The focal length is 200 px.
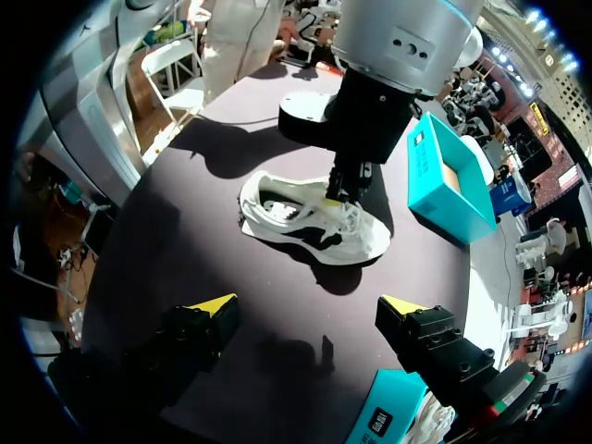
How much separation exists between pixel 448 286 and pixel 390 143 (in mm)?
490

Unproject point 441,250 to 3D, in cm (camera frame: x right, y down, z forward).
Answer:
(38.4, 6.6, 47.0)

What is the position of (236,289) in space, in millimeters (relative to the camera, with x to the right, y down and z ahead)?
(-125, 107, 306)

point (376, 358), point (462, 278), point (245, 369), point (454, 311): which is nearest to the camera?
point (245, 369)

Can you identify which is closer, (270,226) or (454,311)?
(270,226)

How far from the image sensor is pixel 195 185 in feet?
1.144

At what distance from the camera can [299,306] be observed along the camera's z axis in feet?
1.065

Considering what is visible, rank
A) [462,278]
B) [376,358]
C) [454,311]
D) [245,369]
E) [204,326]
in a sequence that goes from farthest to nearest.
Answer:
1. [462,278]
2. [454,311]
3. [376,358]
4. [245,369]
5. [204,326]

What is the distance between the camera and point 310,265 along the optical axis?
35.8cm

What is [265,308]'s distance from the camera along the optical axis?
1.012 ft

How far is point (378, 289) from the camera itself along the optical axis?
0.376 meters

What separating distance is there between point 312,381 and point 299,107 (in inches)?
16.18

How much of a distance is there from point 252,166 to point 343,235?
0.807 ft

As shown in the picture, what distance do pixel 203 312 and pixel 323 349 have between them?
30.2 cm

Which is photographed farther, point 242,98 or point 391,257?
point 242,98

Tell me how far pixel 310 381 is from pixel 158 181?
509mm

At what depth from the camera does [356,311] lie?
34.8 centimetres

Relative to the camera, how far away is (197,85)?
959 millimetres

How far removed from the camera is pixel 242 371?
0.835ft

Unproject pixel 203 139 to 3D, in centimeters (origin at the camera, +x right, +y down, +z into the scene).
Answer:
(-25.8, -21.6, 39.3)

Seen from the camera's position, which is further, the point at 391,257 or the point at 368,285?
the point at 391,257

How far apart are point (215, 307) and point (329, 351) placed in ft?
0.984

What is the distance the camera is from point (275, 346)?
11.32 inches
